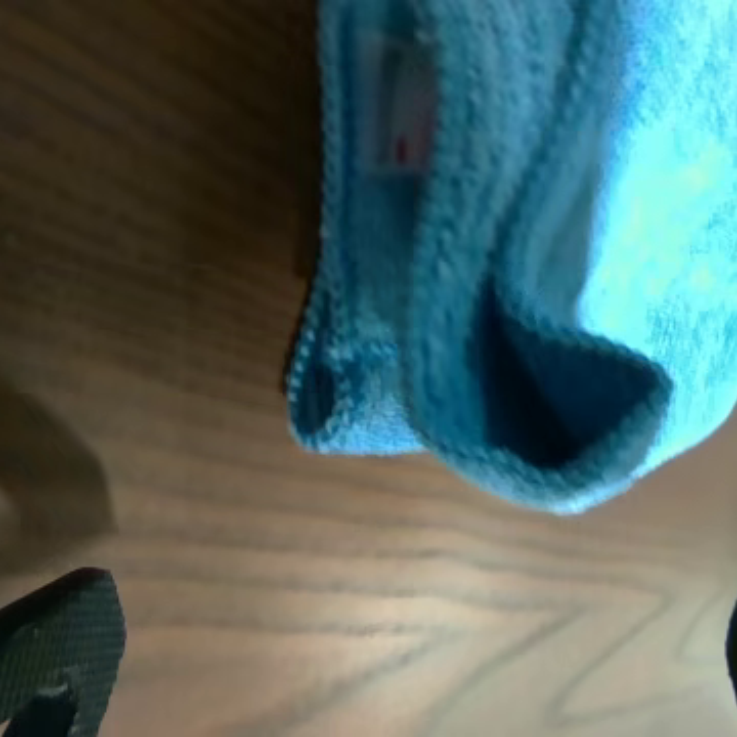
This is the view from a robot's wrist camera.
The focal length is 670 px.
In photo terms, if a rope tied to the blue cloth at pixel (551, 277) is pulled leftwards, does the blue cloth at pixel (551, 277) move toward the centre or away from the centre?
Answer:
toward the centre
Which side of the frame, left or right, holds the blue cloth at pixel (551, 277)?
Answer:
right
